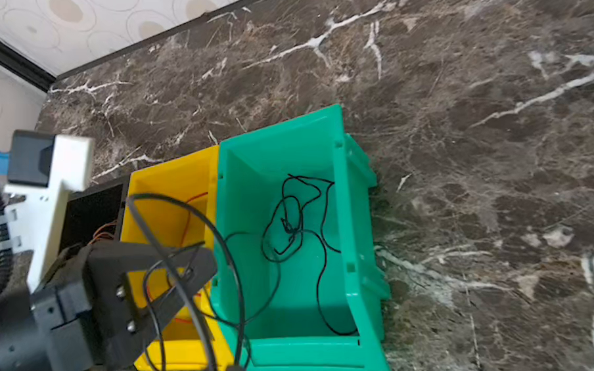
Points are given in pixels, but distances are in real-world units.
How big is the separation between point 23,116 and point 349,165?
30.75 inches

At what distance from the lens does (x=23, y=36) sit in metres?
0.746

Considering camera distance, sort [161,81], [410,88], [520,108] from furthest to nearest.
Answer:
[161,81]
[410,88]
[520,108]

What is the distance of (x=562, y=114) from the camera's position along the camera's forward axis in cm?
36.1

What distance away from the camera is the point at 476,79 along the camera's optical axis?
40.0 centimetres

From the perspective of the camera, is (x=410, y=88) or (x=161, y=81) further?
(x=161, y=81)

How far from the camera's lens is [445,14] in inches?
17.11

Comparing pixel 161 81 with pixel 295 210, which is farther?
pixel 161 81

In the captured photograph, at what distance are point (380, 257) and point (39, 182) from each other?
26.7 cm

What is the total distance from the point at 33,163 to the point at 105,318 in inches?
3.83

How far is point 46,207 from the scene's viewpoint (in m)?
0.245

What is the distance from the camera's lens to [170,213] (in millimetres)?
484

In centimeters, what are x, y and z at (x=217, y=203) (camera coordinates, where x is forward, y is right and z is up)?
(37.9, -7.1, -1.4)

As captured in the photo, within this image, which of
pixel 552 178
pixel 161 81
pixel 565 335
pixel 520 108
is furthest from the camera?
pixel 161 81

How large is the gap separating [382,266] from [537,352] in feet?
0.356

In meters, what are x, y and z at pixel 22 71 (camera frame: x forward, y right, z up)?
(0.806, -0.565, 0.219)

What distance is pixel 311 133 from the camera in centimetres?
37.9

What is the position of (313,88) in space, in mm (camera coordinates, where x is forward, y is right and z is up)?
(480, 14, 99)

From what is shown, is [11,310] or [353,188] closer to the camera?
[11,310]

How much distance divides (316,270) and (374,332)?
98mm

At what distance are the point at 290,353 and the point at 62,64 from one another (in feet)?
2.495

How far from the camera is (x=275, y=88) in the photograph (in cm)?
50.8

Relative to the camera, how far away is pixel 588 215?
0.333m
